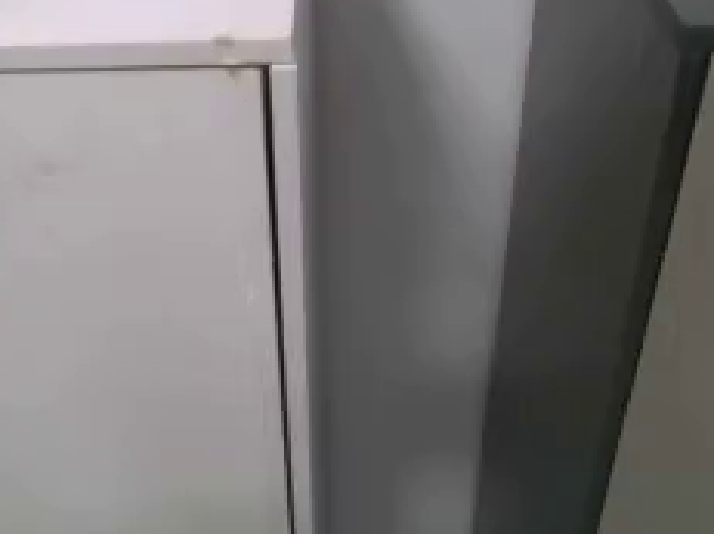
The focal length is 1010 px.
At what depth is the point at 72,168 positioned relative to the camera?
1.533 feet

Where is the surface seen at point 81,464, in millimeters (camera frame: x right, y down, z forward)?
(-181, 128, 644)

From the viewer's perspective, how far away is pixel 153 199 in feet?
1.579

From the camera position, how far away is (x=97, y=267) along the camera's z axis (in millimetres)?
512

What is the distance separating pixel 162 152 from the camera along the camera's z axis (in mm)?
463

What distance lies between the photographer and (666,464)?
0.652 m

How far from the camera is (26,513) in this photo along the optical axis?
2.267 feet

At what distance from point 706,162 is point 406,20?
32.9 cm

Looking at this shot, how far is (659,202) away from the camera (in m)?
0.503

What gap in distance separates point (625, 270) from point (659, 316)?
36 millimetres

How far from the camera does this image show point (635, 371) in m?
0.590

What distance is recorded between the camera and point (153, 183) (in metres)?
0.475

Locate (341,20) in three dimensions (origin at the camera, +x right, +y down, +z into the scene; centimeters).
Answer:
(-1.4, -18.7, 75.3)

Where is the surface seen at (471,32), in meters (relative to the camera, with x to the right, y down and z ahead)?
(0.084, -0.179, 0.765)
